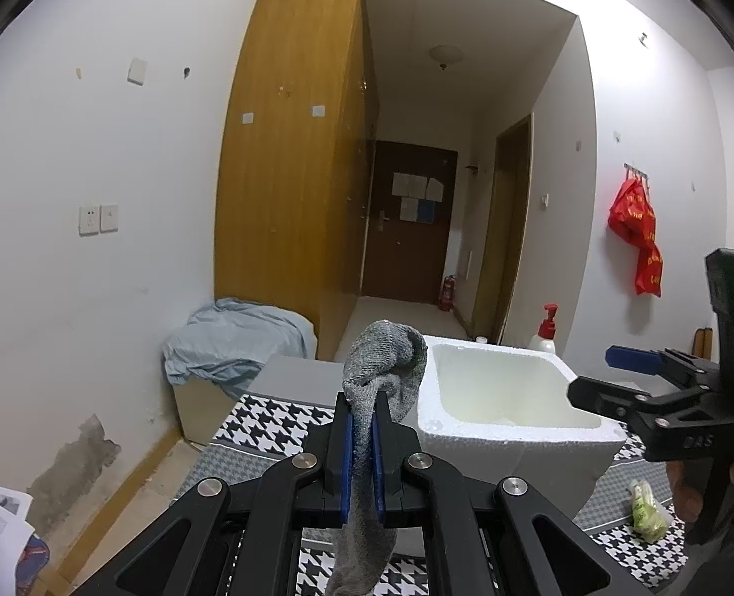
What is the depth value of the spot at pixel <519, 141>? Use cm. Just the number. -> 209.0
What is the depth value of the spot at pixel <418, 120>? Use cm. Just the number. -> 348.6
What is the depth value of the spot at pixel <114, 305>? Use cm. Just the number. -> 77.8
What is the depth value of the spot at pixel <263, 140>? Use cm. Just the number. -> 129.7
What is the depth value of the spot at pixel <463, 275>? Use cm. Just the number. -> 349.9
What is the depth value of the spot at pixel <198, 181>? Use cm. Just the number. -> 118.3
